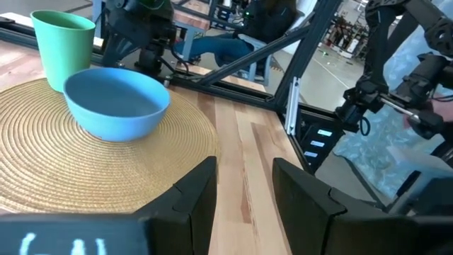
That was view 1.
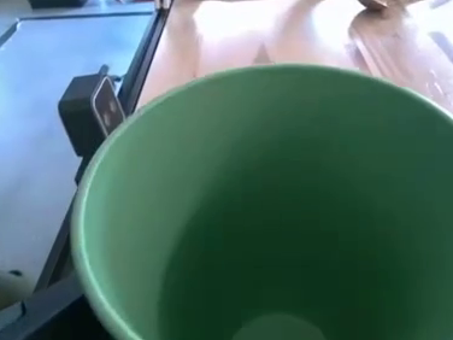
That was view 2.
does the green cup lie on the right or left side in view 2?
right

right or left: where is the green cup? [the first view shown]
left

